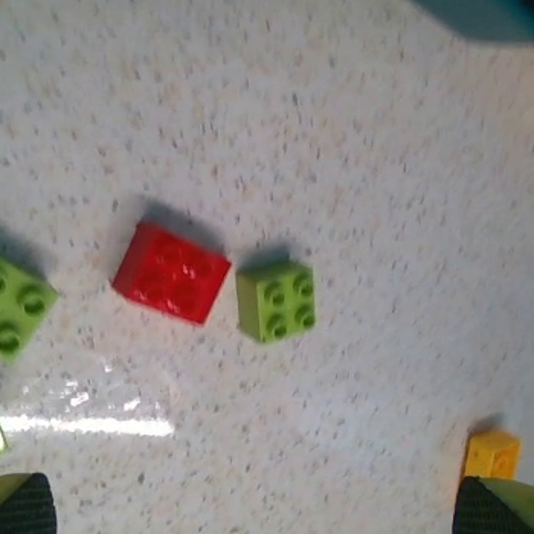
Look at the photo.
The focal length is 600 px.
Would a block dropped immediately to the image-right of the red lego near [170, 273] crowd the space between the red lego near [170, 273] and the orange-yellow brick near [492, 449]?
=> Yes
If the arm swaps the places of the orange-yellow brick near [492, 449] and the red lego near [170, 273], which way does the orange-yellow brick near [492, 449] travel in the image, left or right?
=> Left
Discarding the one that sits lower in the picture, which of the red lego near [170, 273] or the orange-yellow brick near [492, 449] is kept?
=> The red lego
